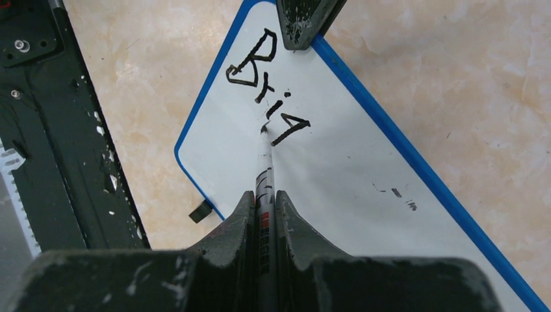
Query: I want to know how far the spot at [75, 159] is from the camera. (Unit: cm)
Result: Approximately 31.9 centimeters
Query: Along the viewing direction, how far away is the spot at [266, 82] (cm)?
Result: Approximately 16.4 centimeters
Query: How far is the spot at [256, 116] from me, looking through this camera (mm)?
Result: Approximately 184 millimeters
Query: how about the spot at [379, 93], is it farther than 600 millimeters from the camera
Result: No
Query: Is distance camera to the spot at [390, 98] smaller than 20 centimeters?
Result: No
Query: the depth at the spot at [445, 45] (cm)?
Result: Approximately 30.6 centimeters
